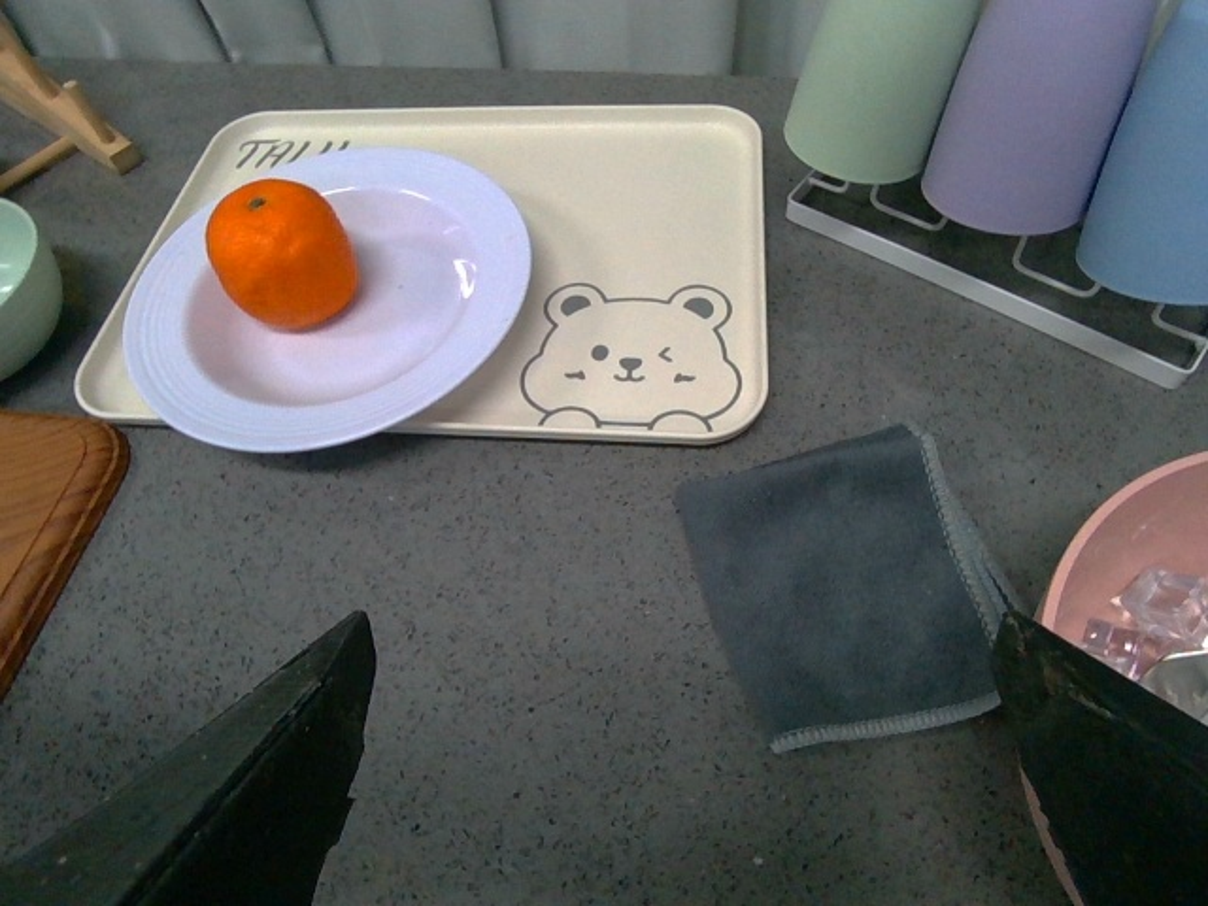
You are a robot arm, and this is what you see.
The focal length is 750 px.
narrower than 16 centimetres, the orange? yes
Give me the depth of the plate at (438, 234). I need it in centimeters. Leave out the unit. 44.3
If I drew a straight line from the orange at (284, 259) to the cup rack at (1029, 282), how long would it be in centimeters? Leave out the unit. 38.9
